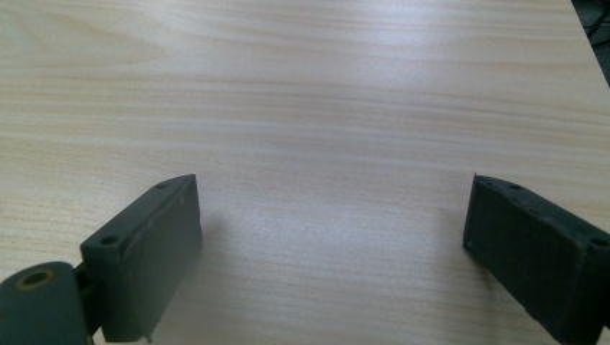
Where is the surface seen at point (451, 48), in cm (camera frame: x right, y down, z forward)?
(6.8, -5.7, 14.4)

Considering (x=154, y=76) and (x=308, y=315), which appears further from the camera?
(x=154, y=76)

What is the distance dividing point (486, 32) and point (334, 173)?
10.8 cm

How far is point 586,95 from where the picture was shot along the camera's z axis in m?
0.132

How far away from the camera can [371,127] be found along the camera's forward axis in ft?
0.403

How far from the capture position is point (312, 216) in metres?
0.106

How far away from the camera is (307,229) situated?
104 millimetres

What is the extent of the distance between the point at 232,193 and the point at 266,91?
48 mm

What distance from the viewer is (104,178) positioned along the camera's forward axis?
4.39 inches

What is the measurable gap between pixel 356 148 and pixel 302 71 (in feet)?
0.146

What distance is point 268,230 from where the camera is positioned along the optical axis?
0.339 ft

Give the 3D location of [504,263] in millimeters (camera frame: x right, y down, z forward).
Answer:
(48, 22, 75)

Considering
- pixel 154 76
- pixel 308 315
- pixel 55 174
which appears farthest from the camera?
pixel 154 76

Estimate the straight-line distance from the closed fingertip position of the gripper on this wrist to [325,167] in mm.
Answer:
9

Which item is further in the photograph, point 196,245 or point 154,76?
point 154,76

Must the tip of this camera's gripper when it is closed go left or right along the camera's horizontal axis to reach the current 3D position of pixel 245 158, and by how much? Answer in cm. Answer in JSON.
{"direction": "left", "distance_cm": 3.1}

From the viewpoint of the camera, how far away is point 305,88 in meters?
0.132

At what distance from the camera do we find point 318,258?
99 mm

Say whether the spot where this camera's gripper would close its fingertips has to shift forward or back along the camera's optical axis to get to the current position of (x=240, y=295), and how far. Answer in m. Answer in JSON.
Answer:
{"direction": "back", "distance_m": 0.019}

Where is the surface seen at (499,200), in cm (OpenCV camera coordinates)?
(4.8, 0.7, 7.6)

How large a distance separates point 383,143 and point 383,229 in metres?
0.034

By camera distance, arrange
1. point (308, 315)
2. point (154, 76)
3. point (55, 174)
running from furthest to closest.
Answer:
point (154, 76)
point (55, 174)
point (308, 315)

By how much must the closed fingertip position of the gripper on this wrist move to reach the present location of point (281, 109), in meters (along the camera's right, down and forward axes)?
(-0.018, -0.032, 0.014)

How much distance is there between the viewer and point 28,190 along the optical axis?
10.9cm

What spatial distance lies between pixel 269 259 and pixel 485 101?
0.108 m

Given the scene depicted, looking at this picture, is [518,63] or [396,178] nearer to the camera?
[396,178]

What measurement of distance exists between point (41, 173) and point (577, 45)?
0.234 meters
